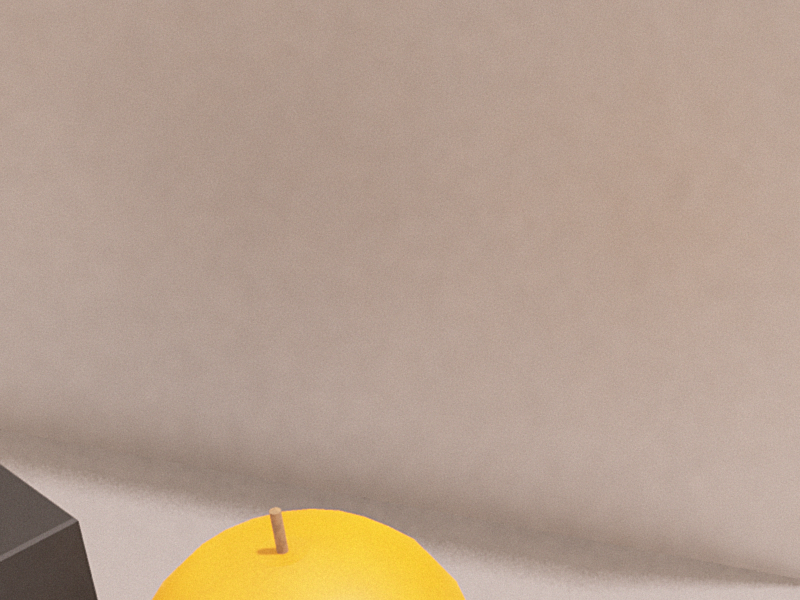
Prompt: Is the point at x=106, y=407 more than 30 centimeters from where the picture was taken? True or false?
Response: true

Prompt: what is distance of the point at x=526, y=243 to the camera
Use centimeters.
Response: 55.5 centimeters

Prompt: Tell me how far it is between the point at x=106, y=407 and the point at x=298, y=315. Use centimeters.
Response: 8.3 centimeters

Prompt: For this image, determine the depth of the point at x=321, y=142. Use centimeters.
Response: 57.0 centimeters

Prompt: distance camera the point at x=623, y=343
Use centimeters.
Response: 55.6 centimeters

Prompt: What's the depth to the point at x=65, y=245 (centimeters)?
Response: 63.1 centimeters

Prompt: Need depth of the point at x=298, y=315 from the camera. Use centimeters.
Response: 60.2 centimeters

Prompt: please estimate depth for the point at x=453, y=357
Use centimeters.
Response: 58.4 centimeters

